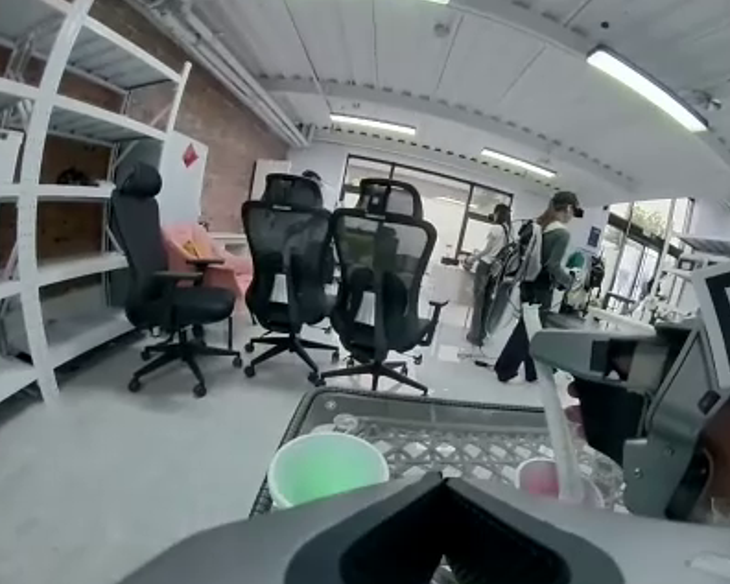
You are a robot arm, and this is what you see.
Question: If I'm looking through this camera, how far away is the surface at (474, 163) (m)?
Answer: approx. 4.774 meters

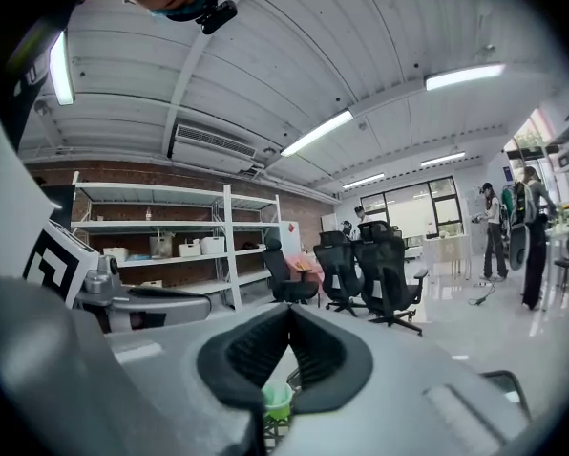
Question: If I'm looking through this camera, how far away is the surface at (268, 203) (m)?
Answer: approx. 2.638 meters

